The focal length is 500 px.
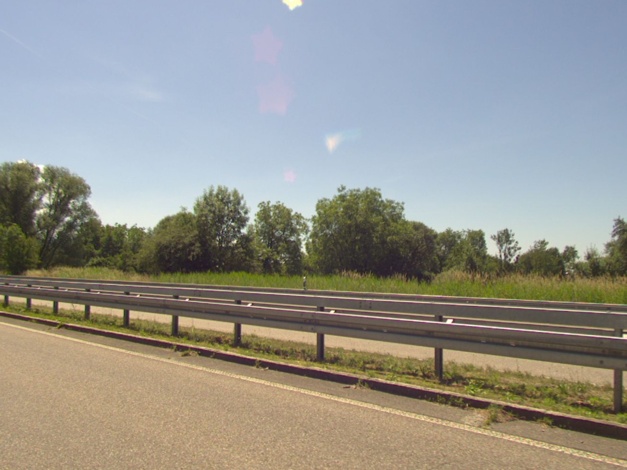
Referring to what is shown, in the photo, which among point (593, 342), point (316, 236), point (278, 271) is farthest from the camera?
point (278, 271)

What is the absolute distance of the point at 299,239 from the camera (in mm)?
72713

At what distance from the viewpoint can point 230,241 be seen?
42552mm

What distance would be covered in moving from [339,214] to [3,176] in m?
51.6

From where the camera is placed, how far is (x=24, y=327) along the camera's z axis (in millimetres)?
11914

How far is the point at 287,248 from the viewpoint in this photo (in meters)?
70.5

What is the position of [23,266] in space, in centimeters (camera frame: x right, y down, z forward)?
(-3389, 363, 5785)

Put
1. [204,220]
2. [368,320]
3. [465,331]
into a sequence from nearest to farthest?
[465,331] < [368,320] < [204,220]

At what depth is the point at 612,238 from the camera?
2329 inches

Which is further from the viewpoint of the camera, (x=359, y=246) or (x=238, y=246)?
(x=359, y=246)

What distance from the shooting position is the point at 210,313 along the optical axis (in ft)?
31.7

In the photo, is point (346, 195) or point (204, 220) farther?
point (346, 195)

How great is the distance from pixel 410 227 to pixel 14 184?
56.8m

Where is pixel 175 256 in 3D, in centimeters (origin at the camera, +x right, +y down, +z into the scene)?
(-1168, 181, 4225)

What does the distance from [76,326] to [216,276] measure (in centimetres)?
2963

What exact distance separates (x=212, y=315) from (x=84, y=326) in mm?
3942

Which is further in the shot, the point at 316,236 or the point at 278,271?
the point at 278,271

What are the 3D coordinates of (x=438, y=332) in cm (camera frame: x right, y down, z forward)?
(152, 115, 612)

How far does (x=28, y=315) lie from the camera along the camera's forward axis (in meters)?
13.6

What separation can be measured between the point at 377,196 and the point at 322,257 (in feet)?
31.1

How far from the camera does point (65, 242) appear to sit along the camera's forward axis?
2967 inches

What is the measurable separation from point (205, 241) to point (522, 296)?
1054 inches

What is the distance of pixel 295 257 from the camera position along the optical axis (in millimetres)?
69459
